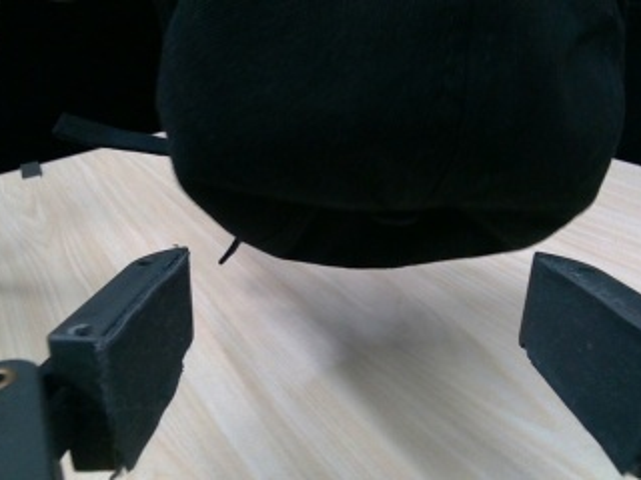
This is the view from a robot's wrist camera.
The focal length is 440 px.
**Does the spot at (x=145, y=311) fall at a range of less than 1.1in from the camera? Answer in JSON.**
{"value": false}

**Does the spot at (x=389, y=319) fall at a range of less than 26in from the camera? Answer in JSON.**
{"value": true}

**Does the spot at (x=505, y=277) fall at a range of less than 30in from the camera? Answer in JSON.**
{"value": true}

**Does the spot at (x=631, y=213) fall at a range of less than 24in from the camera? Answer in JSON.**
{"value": true}

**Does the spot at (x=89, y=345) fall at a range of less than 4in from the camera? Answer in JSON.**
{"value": true}

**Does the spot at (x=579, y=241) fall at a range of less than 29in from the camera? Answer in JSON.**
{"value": true}

